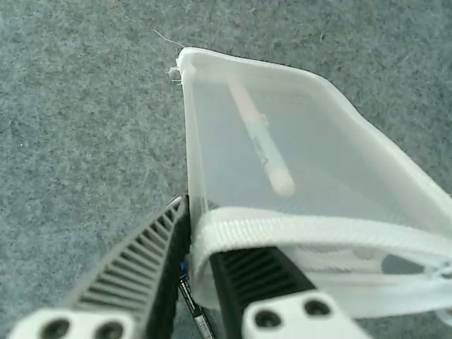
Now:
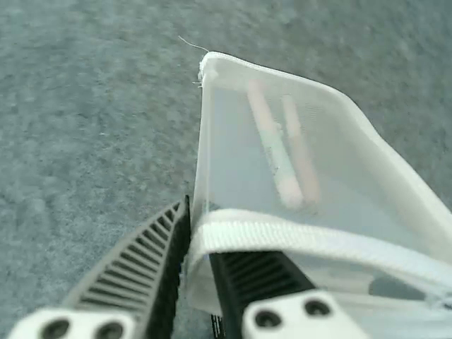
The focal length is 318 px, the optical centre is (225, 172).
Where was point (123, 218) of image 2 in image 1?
[73, 225]
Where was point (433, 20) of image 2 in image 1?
out of view
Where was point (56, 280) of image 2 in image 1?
[25, 300]
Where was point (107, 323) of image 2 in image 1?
on the gripper
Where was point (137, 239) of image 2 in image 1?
on the gripper
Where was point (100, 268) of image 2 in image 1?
on the gripper
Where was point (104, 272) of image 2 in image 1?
on the gripper
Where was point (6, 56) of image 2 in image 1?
out of view
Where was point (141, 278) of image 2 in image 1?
on the gripper
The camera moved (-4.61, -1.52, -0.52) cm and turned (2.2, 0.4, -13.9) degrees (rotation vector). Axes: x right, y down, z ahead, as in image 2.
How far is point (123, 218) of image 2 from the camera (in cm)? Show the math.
Same point in image 1: (73, 225)
Lens distortion: small
Without the rotation = (73, 225) rotated by (-2.2, -0.4, 13.9) degrees = (60, 199)
Disparity in x = 60 − 123 = -63 px
Pixels from centre = 60 − 225 = -165 px
Depth = (focal length × move right − pixels from centre × move ahead) ÷ disparity = (318 × (-4.61) − (-165) × (-0.52)) ÷ (-63) = (-1465.98 − 85.8) ÷ (-63) = -1551.78 ÷ (-63) = 24.6 cm
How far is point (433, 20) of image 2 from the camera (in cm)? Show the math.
Same point in image 1: out of view, so can't triangulate
Depth by eye ≈ 28.6 cm
